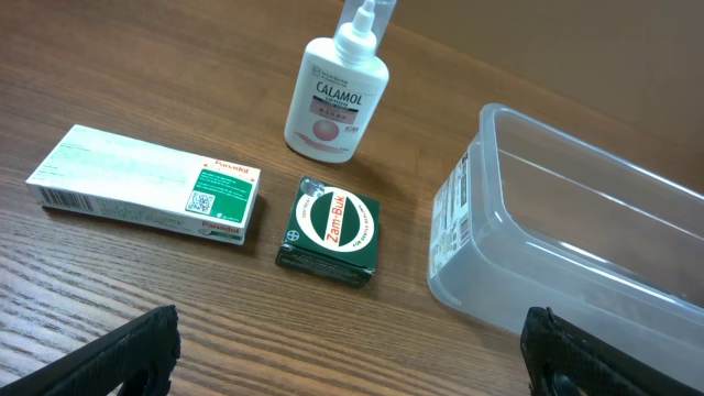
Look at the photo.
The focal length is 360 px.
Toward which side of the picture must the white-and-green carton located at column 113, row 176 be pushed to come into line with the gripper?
Right
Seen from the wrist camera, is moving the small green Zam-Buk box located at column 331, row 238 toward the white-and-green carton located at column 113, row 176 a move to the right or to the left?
Left
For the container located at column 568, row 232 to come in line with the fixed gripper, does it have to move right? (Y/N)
N
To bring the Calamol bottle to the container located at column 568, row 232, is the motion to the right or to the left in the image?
Right
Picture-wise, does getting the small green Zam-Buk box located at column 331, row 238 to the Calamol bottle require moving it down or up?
Up
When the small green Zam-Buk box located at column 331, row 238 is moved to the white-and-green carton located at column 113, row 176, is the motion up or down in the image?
Up
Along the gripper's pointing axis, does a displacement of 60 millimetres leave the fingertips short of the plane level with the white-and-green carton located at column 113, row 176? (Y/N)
Y
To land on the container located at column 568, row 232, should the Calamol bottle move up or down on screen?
Down
